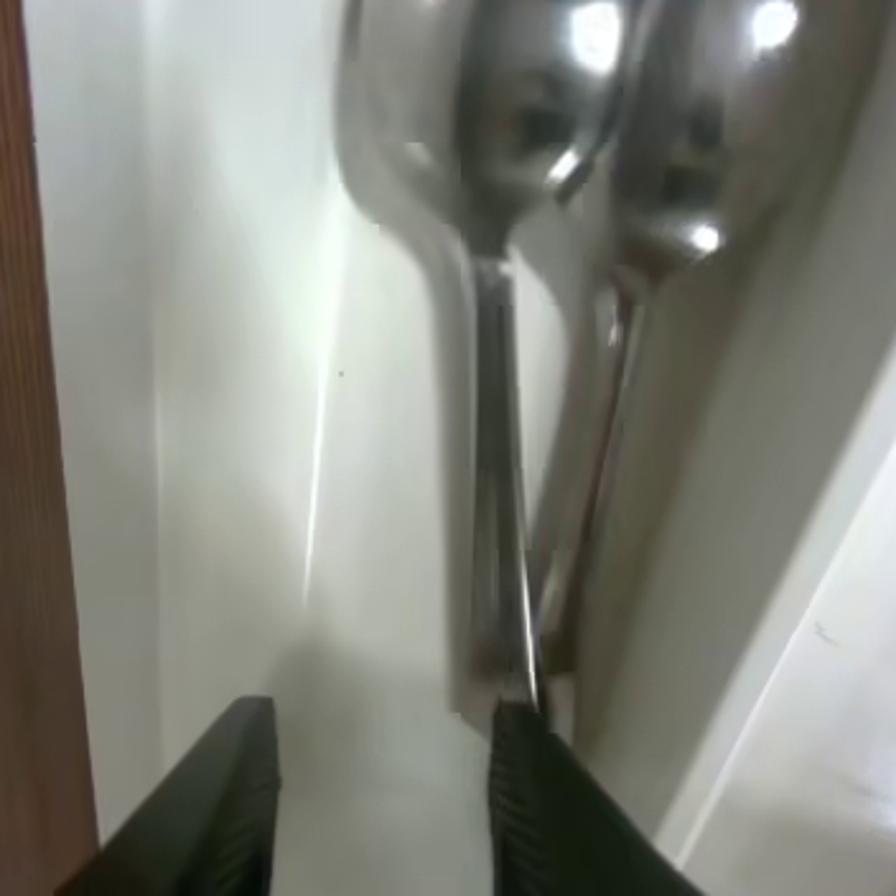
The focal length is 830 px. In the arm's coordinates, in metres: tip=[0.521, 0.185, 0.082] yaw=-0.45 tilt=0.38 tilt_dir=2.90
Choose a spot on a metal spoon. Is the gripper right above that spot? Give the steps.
Metal spoon: at (495, 286)
Going straight down, the gripper lands at: (524, 431)
Gap right in the picture ≈ -0.009 m
Gap up in the picture ≈ 0.027 m
Picture right, in the arm's axes = (cos(yaw), sin(yaw)) = (cos(-0.45), sin(-0.45)) = (0.900, -0.435)
Picture up, in the arm's axes = (-sin(yaw), cos(yaw)) = (0.435, 0.900)
Move = gap right × picture right + gap up × picture up = -0.009 × (0.900, -0.435) + 0.027 × (0.435, 0.900) = (0.004, 0.028) m
New position = tip + move = (0.521, 0.185) + (0.004, 0.028) = (0.525, 0.213) m
Distance to move = √(0.004² + 0.028²) = 0.028 m
Lined up (within 0.02 m)? 0.028 ≥ 0.02, so no
